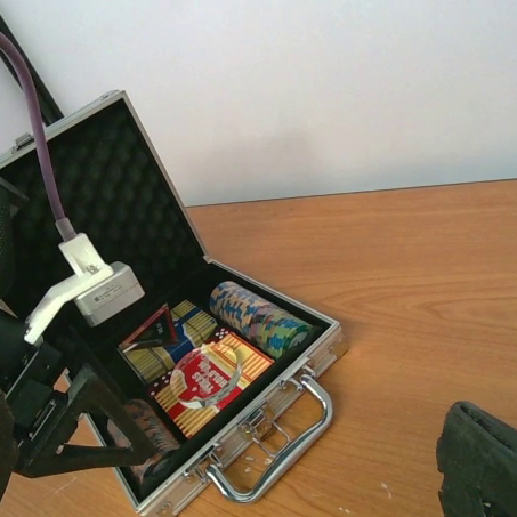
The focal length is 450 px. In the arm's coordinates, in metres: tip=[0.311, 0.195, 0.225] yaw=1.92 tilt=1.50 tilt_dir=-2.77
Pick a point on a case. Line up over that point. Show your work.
Case: pixel (121, 200)
Going straight down, the gripper lands: below the picture
Gap right in the picture ≈ -0.141 m
Gap up in the picture ≈ 0.348 m
Picture right, in the arm's axes = (cos(yaw), sin(yaw)) = (cos(1.92), sin(1.92)) = (-0.342, 0.940)
Picture up, in the arm's axes = (-sin(yaw), cos(yaw)) = (-0.940, -0.342)
Move = gap right * picture right + gap up * picture up = -0.141 * (-0.342, 0.940) + 0.348 * (-0.940, -0.342) = (-0.279, -0.252) m
Goal = tip + move = (0.311, 0.195) + (-0.279, -0.252) = (0.032, -0.057) m
Length of the move = sqrt((-0.279)^2 + (-0.252)^2) = 0.376 m
Lined up already (within 0.02 m)? 0.376 >= 0.02, so no
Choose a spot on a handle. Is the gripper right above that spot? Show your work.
Handle: pixel (296, 446)
Going straight down, the gripper lands: below the picture
Gap right in the picture ≈ -0.034 m
Gap up in the picture ≈ 0.136 m
Picture right, in the arm's axes = (cos(yaw), sin(yaw)) = (cos(1.92), sin(1.92)) = (-0.342, 0.940)
Picture up, in the arm's axes = (-sin(yaw), cos(yaw)) = (-0.940, -0.342)
Move = gap right * picture right + gap up * picture up = -0.034 * (-0.342, 0.940) + 0.136 * (-0.940, -0.342) = (-0.116, -0.078) m
Goal = tip + move = (0.311, 0.195) + (-0.116, -0.078) = (0.195, 0.117) m
Length of the move = sqrt((-0.116)^2 + (-0.078)^2) = 0.140 m
Lined up (within 0.02 m)? 0.140 >= 0.02, so no
